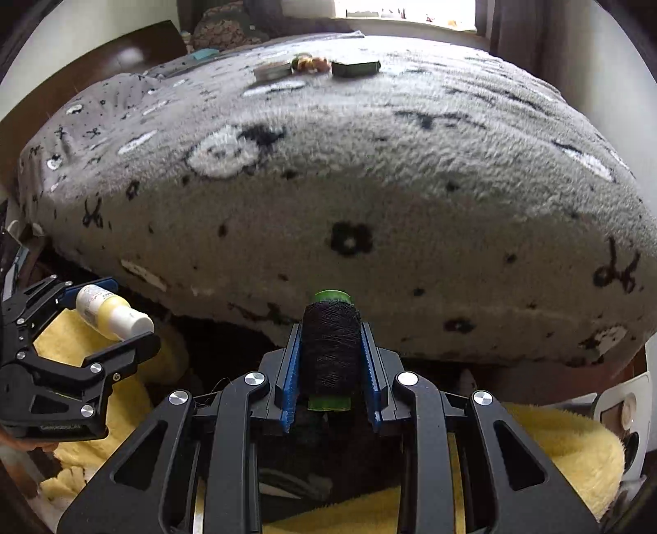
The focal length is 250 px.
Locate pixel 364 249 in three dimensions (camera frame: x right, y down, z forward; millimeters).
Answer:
(23, -13, 163)

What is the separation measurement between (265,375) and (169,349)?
0.435 meters

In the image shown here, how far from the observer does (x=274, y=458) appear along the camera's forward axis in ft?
1.272

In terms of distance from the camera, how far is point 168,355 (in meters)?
0.386

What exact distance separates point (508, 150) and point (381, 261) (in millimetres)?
139

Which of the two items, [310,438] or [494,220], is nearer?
[494,220]

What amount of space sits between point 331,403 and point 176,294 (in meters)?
0.278

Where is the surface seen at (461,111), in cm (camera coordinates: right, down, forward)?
(13.3, -15.7, 19.0)

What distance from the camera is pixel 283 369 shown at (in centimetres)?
8.3

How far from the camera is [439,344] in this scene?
8.84 inches

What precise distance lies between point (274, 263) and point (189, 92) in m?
0.592

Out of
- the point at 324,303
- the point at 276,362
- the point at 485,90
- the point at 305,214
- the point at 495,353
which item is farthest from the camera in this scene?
the point at 485,90

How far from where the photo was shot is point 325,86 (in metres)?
0.265

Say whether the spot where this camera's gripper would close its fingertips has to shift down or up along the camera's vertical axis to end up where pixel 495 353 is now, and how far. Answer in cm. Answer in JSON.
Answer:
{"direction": "down", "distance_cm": 5.2}

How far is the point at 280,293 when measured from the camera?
0.721ft

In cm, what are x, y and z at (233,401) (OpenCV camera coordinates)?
(-2.8, 3.8, 6.3)

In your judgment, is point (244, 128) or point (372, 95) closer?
point (244, 128)

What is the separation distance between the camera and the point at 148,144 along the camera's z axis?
0.817 feet

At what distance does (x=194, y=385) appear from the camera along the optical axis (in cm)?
48.8

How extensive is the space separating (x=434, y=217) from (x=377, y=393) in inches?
4.43

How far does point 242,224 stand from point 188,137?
152mm

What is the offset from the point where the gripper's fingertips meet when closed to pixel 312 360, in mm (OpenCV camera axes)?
(-7, 0, -31)

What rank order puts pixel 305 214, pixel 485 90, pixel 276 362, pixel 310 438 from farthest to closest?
pixel 310 438 → pixel 485 90 → pixel 305 214 → pixel 276 362

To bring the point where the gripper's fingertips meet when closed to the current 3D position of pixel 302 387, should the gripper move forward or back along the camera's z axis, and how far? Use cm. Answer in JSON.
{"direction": "back", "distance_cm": 3.2}

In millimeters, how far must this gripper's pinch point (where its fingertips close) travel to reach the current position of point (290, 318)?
138

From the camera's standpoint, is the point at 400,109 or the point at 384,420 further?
the point at 400,109

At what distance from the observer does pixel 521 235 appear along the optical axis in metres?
0.126
